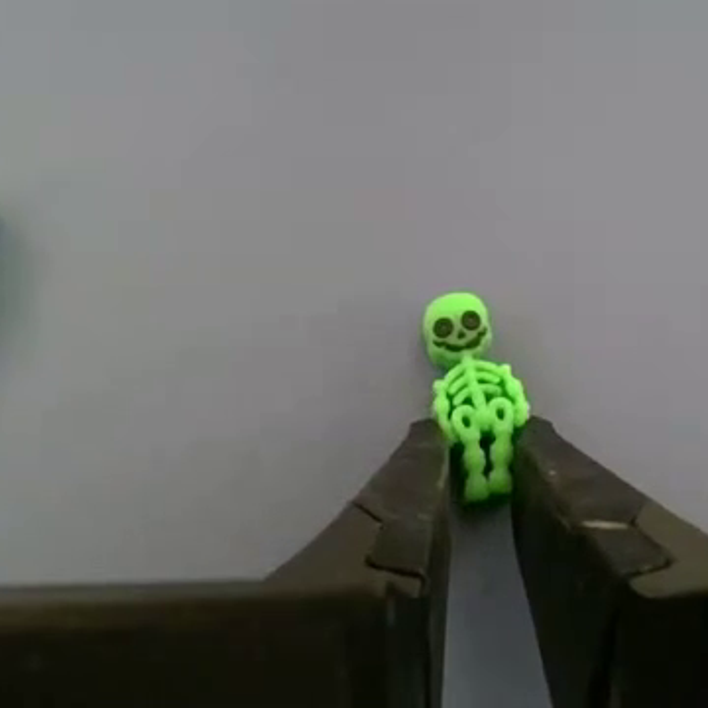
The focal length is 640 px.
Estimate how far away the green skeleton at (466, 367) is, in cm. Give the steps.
Actual span ≈ 3.5 cm
Opposite edges: (442, 298), (510, 491)
Span in the image = sqrt((510 - 442)^2 + (491 - 298)^2) = 205 px
Depth = focal length * actual span / span in the image = 640 * 3.5 / 205 = 10.9 cm
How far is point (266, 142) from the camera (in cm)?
13.0
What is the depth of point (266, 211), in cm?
12.6
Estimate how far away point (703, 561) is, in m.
0.061
